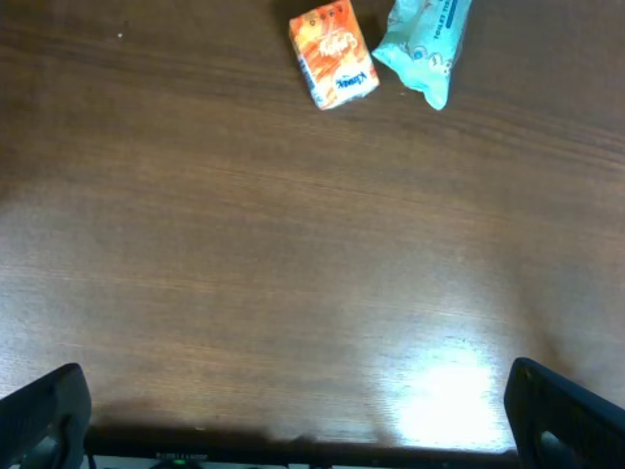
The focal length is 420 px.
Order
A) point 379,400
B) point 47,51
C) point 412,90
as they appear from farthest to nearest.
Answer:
point 379,400 → point 412,90 → point 47,51

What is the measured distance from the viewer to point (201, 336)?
38.1cm

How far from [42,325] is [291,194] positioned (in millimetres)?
243

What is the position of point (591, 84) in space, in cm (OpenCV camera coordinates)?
(27.5, -14.8, 42.1)

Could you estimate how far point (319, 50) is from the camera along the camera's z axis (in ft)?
1.130

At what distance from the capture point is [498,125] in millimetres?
408

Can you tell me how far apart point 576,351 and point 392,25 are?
1.252ft

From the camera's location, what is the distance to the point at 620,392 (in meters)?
0.472

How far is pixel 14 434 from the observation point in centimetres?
7.1

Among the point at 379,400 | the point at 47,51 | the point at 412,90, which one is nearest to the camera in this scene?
the point at 47,51

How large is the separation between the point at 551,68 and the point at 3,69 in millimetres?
485

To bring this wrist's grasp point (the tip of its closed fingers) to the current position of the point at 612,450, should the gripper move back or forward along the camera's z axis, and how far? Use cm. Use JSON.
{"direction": "back", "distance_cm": 3.0}

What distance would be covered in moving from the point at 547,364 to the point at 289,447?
283 mm

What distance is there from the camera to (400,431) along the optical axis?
429mm

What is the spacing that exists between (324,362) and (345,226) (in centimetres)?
13.3

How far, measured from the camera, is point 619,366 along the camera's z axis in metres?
0.468

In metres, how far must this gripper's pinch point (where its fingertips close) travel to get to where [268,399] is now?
0.331

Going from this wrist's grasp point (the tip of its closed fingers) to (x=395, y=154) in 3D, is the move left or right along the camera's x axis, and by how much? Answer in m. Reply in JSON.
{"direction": "right", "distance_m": 0.080}

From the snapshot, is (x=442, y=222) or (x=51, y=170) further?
(x=442, y=222)

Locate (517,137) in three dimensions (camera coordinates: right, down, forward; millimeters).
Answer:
(198, -94, 413)

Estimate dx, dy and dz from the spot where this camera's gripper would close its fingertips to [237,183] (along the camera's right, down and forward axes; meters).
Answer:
(-0.062, -0.079, 0.276)

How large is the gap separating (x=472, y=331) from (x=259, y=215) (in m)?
0.243

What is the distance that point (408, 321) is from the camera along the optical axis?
16.38 inches

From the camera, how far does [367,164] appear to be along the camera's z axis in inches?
15.35

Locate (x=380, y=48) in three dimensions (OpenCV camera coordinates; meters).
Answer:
(0.055, -0.151, 0.344)

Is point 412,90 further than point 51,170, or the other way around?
point 412,90

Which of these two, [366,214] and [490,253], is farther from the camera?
[490,253]
